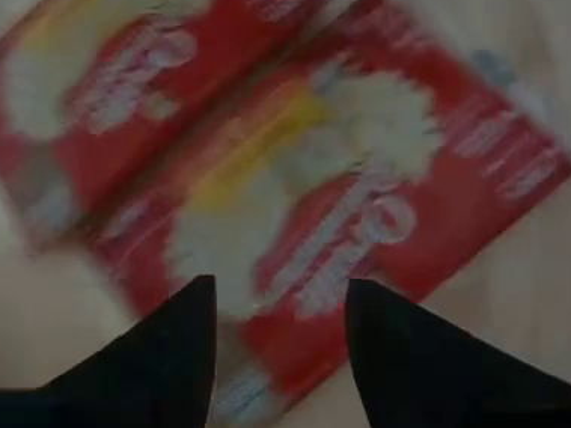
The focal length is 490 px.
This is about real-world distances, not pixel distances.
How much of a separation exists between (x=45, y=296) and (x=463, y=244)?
18.3 centimetres

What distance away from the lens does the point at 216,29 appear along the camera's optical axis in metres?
0.219

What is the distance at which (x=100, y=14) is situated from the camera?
0.742ft

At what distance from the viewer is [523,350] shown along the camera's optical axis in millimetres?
198

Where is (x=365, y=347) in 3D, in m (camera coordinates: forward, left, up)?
(0.093, -0.015, -0.025)

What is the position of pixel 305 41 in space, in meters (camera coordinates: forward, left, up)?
(0.220, -0.008, 0.077)

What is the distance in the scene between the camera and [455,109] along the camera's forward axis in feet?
0.685

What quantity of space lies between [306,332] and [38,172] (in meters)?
0.140

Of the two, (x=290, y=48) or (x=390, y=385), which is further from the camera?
(x=290, y=48)

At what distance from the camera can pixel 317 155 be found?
0.208 meters

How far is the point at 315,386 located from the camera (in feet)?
0.637

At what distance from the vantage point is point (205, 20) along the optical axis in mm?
220

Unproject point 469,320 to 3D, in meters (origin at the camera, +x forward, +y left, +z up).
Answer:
(0.201, -0.073, -0.043)

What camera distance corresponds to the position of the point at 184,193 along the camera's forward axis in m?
0.209

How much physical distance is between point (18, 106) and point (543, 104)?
0.237 metres

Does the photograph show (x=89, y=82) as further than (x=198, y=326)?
Yes

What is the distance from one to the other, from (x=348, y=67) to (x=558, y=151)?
0.092 m

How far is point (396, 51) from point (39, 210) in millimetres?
174

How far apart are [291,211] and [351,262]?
0.032m

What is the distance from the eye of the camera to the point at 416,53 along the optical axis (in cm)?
21.6
